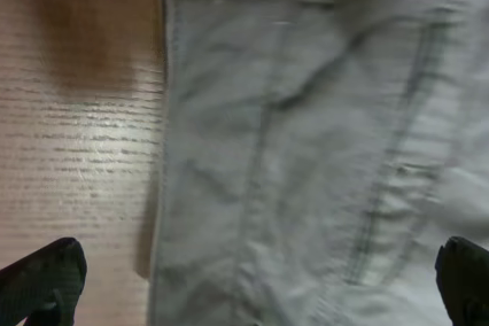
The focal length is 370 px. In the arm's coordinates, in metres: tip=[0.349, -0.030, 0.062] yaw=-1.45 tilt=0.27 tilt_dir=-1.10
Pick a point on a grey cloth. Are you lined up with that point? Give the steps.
Grey cloth: pixel (396, 98)
Spot straight below the gripper: (218, 145)
Offset right in the picture ≈ 0.082 m
Offset up in the picture ≈ 0.017 m
Picture right, in the arm's axes = (cos(yaw), sin(yaw)) = (cos(-1.45), sin(-1.45)) = (0.121, -0.993)
Picture up, in the arm's axes = (-sin(yaw), cos(yaw)) = (0.993, 0.121)
Move = offset right * picture right + offset up * picture up = 0.082 * (0.121, -0.993) + 0.017 * (0.993, 0.121) = (0.027, -0.079) m
New position = tip + move = (0.349, -0.030) + (0.027, -0.079) = (0.376, -0.109) m
Length of the move = sqrt(0.027^2 + (-0.079)^2) = 0.083 m
Lined up (within 0.02 m)? 0.083 >= 0.02, so no
